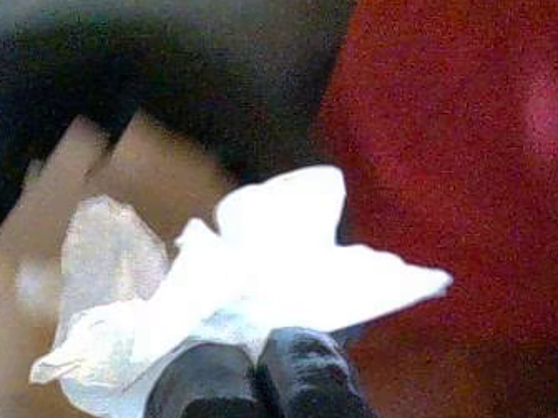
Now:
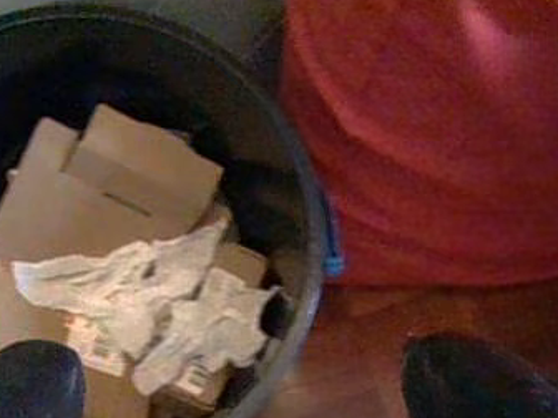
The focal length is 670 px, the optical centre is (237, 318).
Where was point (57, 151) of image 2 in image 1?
[80, 159]
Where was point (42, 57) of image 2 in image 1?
[80, 65]
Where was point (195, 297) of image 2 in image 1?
hidden
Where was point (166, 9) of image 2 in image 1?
[211, 31]
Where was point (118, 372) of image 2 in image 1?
hidden
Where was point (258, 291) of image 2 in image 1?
hidden
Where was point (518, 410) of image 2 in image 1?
on the gripper
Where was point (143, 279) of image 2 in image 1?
hidden
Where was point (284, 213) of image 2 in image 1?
hidden
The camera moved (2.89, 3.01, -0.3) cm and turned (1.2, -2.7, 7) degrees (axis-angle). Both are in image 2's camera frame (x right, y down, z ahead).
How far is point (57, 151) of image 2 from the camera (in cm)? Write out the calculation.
Same point in image 1: (80, 159)
Lens distortion: small
Corrected for the turn = (80, 159) rotated by (-1.2, 2.7, -7) degrees = (97, 193)
Shift in y = 193 - 151 = 42 px
Pixels from centre = 193 - 318 = -125 px
Depth = (focal length · move down - pixels from centre · move ahead) / shift = (670 · 3.01 - (-125) · (-0.3)) / 42 = (2016.7 - 37.5) / 42 = 1979.2 / 42 = 47.1 cm
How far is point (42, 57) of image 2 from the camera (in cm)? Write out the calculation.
Same point in image 1: (80, 65)
Lens distortion: small
Corrected for the turn = (80, 65) rotated by (-1.2, 2.7, -7) degrees = (86, 102)
Shift in y = 102 - 57 = 45 px
Pixels from centre = 102 - 318 = -216 px
Depth = (focal length · move down - pixels from centre · move ahead) / shift = (670 · 3.01 - (-216) · (-0.3)) / 45 = (2016.7 - 64.8) / 45 = 1951.9 / 45 = 43.4 cm
